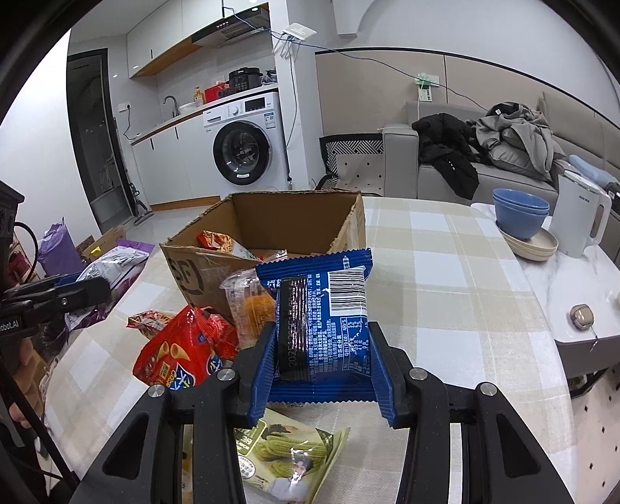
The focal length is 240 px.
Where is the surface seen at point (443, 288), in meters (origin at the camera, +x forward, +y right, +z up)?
(0.289, 0.179, -0.047)

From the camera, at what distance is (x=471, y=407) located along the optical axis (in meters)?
0.055

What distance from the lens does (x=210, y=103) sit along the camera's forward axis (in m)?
1.575

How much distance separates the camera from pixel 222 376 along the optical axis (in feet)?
0.242

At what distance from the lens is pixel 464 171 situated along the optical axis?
111.7 cm

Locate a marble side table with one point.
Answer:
(578, 280)

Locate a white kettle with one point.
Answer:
[582,216]

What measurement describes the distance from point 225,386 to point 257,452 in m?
0.119

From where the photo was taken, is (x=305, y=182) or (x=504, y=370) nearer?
(x=504, y=370)

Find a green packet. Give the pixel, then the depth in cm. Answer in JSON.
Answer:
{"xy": [289, 457], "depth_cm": 12.5}

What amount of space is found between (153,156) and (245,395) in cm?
275.8

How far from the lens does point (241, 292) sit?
0.172 meters

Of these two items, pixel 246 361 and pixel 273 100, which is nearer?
pixel 246 361

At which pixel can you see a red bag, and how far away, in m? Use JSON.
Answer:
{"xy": [183, 351], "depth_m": 0.157}

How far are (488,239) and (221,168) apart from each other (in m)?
1.883

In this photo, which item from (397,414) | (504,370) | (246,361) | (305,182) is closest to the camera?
(397,414)

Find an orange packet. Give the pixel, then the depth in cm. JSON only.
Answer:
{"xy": [250, 304], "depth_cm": 17.0}

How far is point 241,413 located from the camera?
60 millimetres

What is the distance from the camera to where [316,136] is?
1857mm

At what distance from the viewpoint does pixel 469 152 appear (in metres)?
1.214

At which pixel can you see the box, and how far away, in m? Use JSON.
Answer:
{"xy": [269, 224], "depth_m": 0.369}

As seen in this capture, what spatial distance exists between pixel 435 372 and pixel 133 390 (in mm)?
348

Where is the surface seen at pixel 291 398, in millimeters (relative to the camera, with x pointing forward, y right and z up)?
(102, -10, -70)
